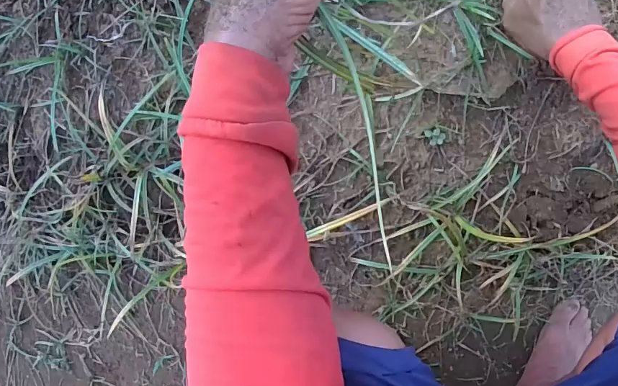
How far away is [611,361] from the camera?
34.5 cm

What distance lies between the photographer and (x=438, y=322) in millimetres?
622

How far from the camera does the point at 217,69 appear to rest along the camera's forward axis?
8.79 inches

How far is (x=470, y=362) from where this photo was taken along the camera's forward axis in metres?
0.62

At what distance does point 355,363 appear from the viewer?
324 millimetres

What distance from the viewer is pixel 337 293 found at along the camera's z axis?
0.63m

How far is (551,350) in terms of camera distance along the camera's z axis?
0.57 metres

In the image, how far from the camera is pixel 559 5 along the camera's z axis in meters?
0.34

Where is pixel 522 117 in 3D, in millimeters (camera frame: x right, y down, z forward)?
(260, -100, 502)

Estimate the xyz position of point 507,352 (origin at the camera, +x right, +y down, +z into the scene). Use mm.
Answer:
(305, 254, 617)

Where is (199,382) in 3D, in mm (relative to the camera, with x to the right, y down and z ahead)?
(-75, 110, 252)

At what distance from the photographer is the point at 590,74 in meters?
0.31
